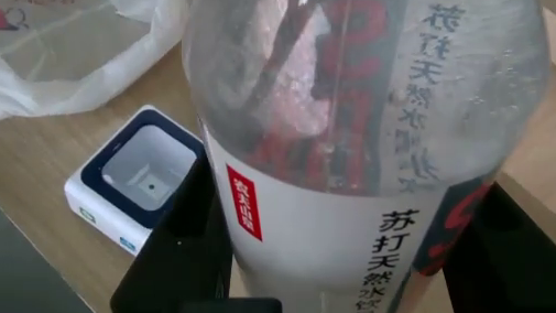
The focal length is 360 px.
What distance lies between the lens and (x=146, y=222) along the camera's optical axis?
309 millimetres

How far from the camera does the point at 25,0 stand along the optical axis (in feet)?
1.477

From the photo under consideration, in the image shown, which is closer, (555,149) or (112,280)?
(112,280)

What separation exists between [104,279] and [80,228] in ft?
0.175

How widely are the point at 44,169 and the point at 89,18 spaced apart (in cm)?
21.3

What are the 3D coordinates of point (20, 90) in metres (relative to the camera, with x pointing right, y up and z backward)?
(-0.237, 0.061, -0.339)

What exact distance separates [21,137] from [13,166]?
3.4 cm

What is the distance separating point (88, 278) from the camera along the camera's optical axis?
0.334 meters

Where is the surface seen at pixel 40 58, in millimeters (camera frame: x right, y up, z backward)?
(-274, 113, -422)

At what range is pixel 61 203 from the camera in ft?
1.170

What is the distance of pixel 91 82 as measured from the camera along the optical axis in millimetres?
379

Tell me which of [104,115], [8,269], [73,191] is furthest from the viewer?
[8,269]

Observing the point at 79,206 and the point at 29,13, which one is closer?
the point at 79,206

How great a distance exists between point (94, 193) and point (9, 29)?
0.271 meters

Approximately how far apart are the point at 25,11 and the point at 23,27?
0.024 m

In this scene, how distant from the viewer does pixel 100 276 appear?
33.7cm

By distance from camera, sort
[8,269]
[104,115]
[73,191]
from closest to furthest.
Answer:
[73,191] → [104,115] → [8,269]

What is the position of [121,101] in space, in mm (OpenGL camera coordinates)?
(-180, 64, -423)

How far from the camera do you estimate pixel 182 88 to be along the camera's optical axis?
452mm

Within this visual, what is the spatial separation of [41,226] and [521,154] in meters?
0.563

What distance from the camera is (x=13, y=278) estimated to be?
3.057 feet

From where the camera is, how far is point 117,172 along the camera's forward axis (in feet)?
1.057

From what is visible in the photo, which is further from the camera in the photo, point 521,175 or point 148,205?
point 521,175
